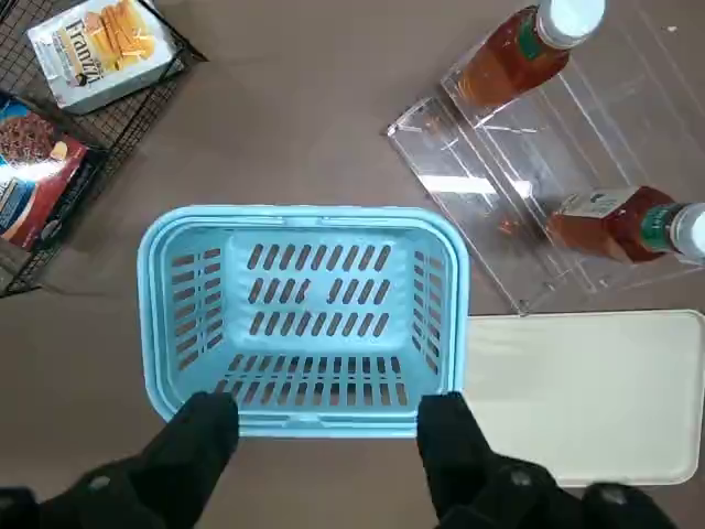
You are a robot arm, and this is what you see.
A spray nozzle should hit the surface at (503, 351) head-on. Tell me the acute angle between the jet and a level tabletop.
~90°.
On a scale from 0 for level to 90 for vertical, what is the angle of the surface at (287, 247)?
~1°.
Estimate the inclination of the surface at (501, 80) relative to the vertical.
~3°.
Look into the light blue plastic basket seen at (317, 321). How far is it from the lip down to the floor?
~0.179m.
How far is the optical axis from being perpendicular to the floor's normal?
~83°.
